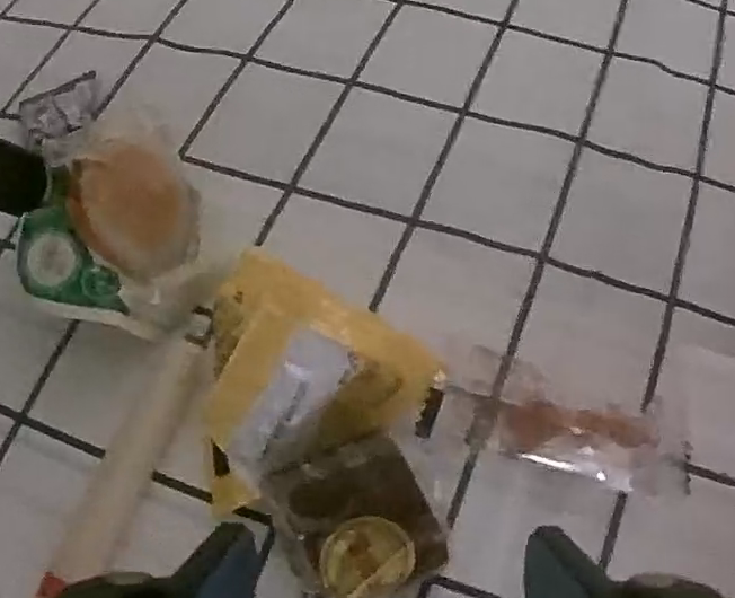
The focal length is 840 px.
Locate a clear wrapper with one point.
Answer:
(556, 427)

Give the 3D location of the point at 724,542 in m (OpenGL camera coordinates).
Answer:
(0.088, -0.059, -0.188)

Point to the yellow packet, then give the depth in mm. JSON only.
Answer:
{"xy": [309, 380], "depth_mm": 182}

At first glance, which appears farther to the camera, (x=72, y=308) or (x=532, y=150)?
(x=532, y=150)

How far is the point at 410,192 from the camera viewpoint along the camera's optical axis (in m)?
0.25

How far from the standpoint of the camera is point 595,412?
20.2cm

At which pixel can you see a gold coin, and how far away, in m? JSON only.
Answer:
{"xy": [370, 565], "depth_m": 0.169}

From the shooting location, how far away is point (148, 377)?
218 mm

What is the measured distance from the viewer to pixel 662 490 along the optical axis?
0.640 ft

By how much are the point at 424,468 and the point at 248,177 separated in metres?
0.11

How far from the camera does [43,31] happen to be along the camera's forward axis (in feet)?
0.98

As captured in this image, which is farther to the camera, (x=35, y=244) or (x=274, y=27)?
(x=274, y=27)

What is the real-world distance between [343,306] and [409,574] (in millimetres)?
60

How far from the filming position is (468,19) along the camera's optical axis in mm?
289

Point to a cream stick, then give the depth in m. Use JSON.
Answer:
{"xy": [129, 460], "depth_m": 0.201}

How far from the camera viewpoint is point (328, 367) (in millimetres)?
183

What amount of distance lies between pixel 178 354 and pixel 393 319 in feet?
0.19

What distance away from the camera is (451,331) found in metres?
0.22

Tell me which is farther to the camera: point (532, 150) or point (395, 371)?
point (532, 150)

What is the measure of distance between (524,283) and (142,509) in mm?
118

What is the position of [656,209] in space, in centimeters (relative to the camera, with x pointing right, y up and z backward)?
(8.7, 2.8, -24.2)
